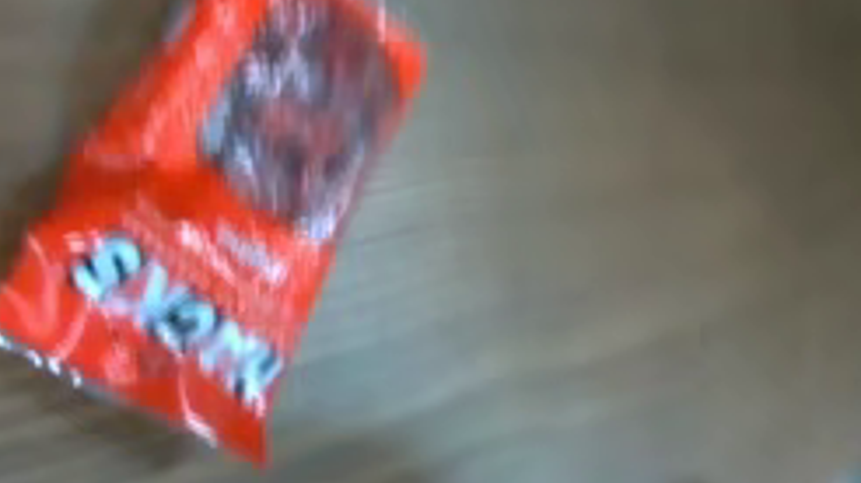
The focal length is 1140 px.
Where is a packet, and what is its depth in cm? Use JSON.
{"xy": [152, 302], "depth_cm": 33.9}
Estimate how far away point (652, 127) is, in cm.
58.3
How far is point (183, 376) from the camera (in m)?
0.349
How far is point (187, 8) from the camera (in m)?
0.356
